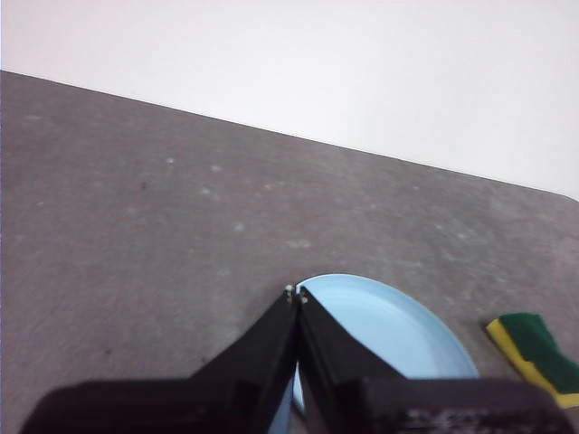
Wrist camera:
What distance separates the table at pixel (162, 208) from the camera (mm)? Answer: 485 mm.
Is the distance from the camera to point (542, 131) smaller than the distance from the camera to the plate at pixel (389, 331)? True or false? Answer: False.
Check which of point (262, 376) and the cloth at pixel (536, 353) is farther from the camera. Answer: The cloth at pixel (536, 353).
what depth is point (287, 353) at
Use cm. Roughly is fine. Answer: 10 cm.
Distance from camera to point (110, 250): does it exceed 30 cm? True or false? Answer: True.
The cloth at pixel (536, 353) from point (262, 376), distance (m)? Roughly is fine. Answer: 0.47 m.
